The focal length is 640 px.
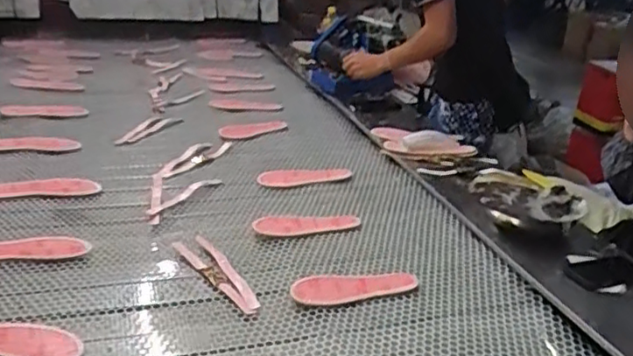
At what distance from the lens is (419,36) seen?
5.465 feet

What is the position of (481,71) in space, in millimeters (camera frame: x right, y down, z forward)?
(495, -321, 1918)

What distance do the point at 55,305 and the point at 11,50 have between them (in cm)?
156.0

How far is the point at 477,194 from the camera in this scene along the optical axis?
130.8cm

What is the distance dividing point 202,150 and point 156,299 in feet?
2.084

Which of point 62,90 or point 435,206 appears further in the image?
point 62,90

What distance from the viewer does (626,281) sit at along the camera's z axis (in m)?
1.131

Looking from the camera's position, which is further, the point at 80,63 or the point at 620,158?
the point at 80,63

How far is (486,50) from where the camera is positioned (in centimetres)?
186.7

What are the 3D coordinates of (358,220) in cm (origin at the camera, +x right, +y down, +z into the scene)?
(9.0, 9.2, 136.2)

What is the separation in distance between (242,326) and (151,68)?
164.2cm

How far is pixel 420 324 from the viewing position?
105.3 centimetres

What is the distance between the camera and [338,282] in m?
1.156

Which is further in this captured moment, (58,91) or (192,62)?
(192,62)

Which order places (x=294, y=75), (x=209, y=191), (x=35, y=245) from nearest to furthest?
(x=35, y=245)
(x=209, y=191)
(x=294, y=75)

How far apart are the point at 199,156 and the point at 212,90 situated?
561 mm

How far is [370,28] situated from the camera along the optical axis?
213.0 centimetres

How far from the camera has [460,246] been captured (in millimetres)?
1279

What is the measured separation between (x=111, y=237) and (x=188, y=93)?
928mm

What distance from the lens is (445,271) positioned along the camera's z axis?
3.917 feet

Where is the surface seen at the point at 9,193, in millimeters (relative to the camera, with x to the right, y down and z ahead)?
(-649, 33, 1345)

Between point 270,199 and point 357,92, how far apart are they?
0.806m

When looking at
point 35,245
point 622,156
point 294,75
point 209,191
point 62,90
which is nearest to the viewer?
point 35,245
